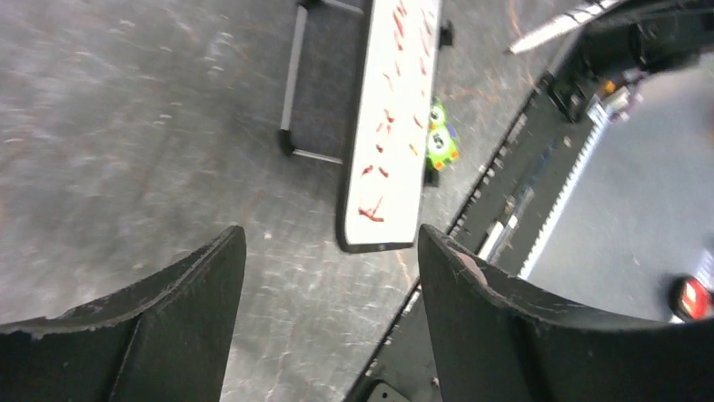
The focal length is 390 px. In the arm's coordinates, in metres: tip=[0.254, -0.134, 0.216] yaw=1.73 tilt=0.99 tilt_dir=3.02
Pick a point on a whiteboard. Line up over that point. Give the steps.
Whiteboard: pixel (378, 224)
Going straight down, the gripper lands at: (240, 219)
Error right in the image ≈ 0.071 m
Error up in the image ≈ -0.001 m
Image right, in the arm's axes = (cos(yaw), sin(yaw)) = (cos(1.73), sin(1.73)) = (-0.159, 0.987)
Image up, in the arm's axes = (-sin(yaw), cos(yaw)) = (-0.987, -0.159)
Move = error right · image right + error up · image up = 0.071 · (-0.159, 0.987) + (-0.001) · (-0.987, -0.159) = (-0.010, 0.070) m
New position = tip + move = (0.254, -0.134) + (-0.010, 0.070) = (0.244, -0.064) m
Distance to move = √((-0.010)² + 0.070²) = 0.071 m
Lined up to begin with (within 0.02 m)? 0.071 ≥ 0.02, so no
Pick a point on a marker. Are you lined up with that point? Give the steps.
Marker: pixel (587, 11)
Going straight down, the gripper lands at: (240, 219)
Error right in the image ≈ 0.172 m
Error up in the image ≈ 0.125 m
Image right, in the arm's axes = (cos(yaw), sin(yaw)) = (cos(1.73), sin(1.73)) = (-0.159, 0.987)
Image up, in the arm's axes = (-sin(yaw), cos(yaw)) = (-0.987, -0.159)
Move = error right · image right + error up · image up = 0.172 · (-0.159, 0.987) + 0.125 · (-0.987, -0.159) = (-0.151, 0.150) m
New position = tip + move = (0.254, -0.134) + (-0.151, 0.150) = (0.103, 0.016) m
Distance to move = √((-0.151)² + 0.150²) = 0.213 m
Lined up (within 0.02 m)? 0.213 ≥ 0.02, so no
